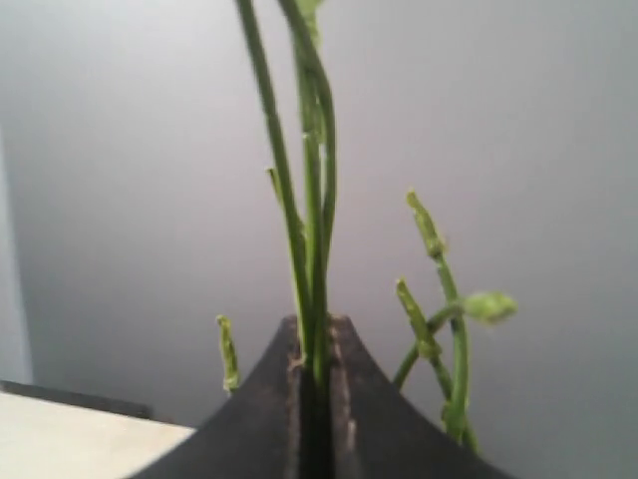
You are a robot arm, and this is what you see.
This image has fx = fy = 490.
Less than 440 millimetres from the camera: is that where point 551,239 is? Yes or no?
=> no
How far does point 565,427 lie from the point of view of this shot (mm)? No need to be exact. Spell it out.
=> seven hundred forty-seven millimetres
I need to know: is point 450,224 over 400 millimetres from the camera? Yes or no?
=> yes
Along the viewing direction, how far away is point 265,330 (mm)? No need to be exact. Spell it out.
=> eight hundred forty millimetres
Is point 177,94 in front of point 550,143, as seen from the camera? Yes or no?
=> no
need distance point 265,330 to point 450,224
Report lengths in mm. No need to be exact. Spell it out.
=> three hundred fifty-six millimetres
